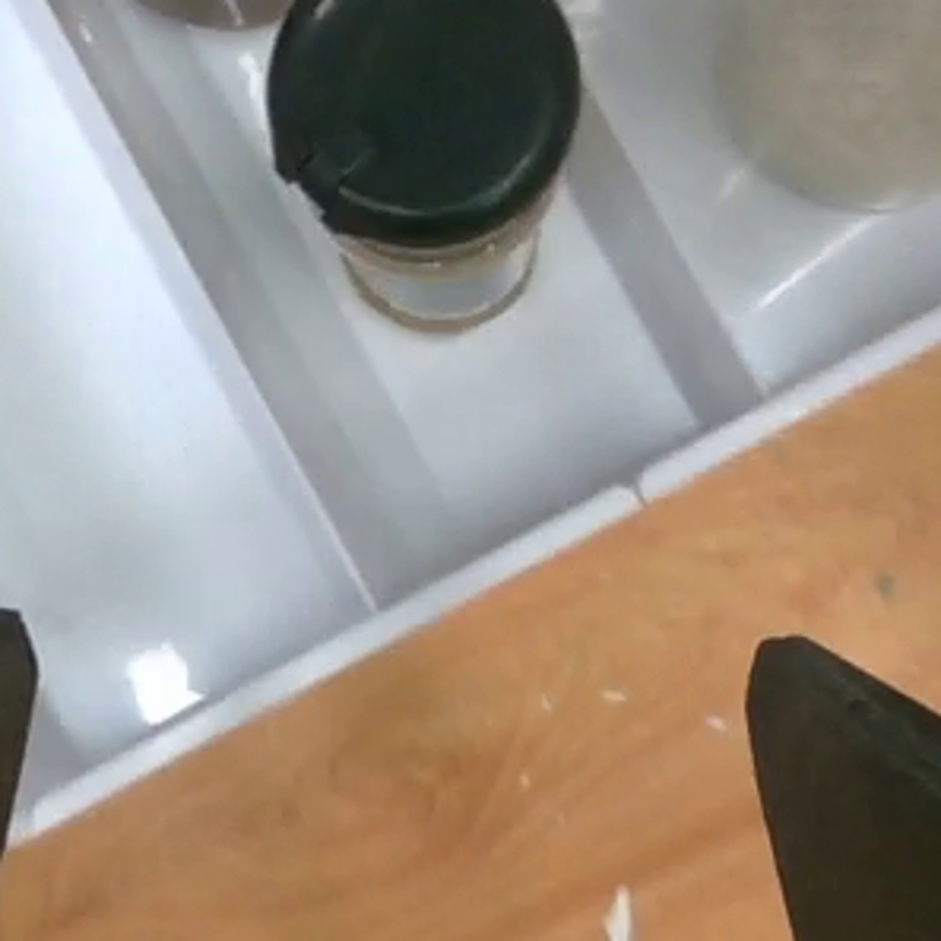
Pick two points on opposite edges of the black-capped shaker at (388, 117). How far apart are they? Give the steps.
Actual size ≈ 4.0 cm
Opposite edges: (266, 79), (559, 171)
Size in the image = √((559 - 266)² + (171 - 79)²) = 307 px
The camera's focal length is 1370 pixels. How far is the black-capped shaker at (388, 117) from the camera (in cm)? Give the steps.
Depth = focal length · actual size / size in the image = 1370 · 4.0 / 307 = 17.9 cm
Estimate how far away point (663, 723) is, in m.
0.28
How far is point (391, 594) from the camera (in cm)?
27.6
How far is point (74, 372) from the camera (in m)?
0.28
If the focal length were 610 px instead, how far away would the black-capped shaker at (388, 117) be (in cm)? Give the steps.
Depth = focal length · actual size / size in the image = 610 · 4.0 / 307 = 7.9 cm
